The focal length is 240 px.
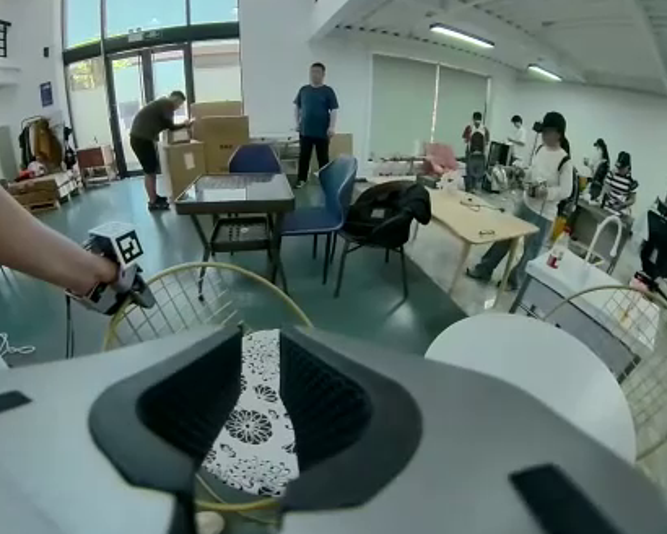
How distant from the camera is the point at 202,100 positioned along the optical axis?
3.245m

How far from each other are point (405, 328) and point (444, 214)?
904mm

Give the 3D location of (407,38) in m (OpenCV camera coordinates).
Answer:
(1.731, -4.193, 3.661)

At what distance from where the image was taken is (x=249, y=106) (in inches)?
134.25

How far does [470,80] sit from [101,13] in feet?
24.889

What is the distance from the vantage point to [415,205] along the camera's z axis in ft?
4.489

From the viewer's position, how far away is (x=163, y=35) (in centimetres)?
234.0

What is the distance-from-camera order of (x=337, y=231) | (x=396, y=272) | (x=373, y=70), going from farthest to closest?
(x=373, y=70)
(x=396, y=272)
(x=337, y=231)

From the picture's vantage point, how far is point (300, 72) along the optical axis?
340.4 centimetres

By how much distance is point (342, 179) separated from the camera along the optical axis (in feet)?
4.713

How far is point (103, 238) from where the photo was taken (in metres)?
0.302

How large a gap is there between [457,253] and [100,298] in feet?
8.310

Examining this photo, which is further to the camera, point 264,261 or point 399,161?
point 399,161

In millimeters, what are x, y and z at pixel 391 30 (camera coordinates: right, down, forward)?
(1315, -4002, 3291)

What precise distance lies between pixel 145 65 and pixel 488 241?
5.289 meters

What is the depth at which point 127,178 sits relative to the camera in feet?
10.998

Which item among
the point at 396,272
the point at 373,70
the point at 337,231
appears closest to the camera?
the point at 337,231

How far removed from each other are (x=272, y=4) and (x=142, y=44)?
239.6 cm

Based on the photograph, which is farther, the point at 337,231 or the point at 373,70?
the point at 373,70

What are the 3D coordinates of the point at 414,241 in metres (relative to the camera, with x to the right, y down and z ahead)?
(0.762, -0.221, 2.390)

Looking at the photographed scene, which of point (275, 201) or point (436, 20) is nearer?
point (275, 201)

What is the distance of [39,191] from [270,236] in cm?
402.2

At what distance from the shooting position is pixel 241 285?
1617 millimetres
